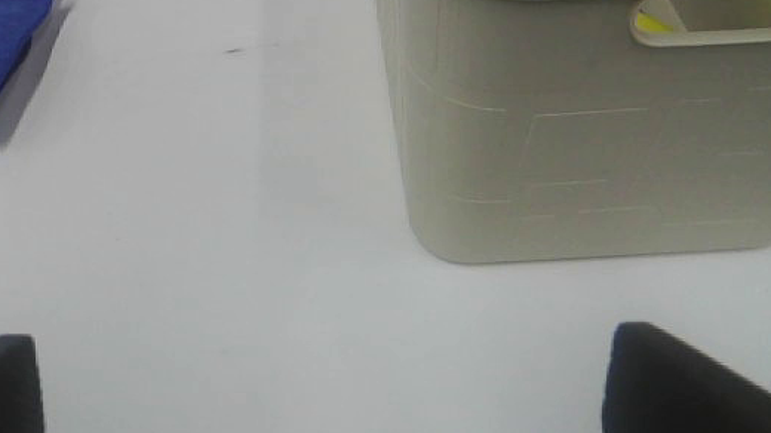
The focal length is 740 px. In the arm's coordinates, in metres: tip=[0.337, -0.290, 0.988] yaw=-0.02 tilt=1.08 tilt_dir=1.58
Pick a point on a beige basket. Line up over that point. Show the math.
Beige basket: pixel (568, 110)
Going straight down, the gripper lands: below the picture
Offset right in the picture ≈ 0.106 m
Offset up in the picture ≈ 0.174 m
Picture right, in the arm's axes = (cos(yaw), sin(yaw)) = (cos(-0.02), sin(-0.02)) = (1.000, -0.020)
Picture up, in the arm's axes = (-sin(yaw), cos(yaw)) = (0.020, 1.000)
Move = offset right * picture right + offset up * picture up = 0.106 * (1.000, -0.020) + 0.174 * (0.020, 1.000) = (0.109, 0.172) m
Goal = tip + move = (0.337, -0.290) + (0.109, 0.172) = (0.446, -0.118) m
Distance to move = sqrt(0.109^2 + 0.172^2) = 0.204 m
Lined up to begin with (within 0.02 m)? 0.204 >= 0.02, so no
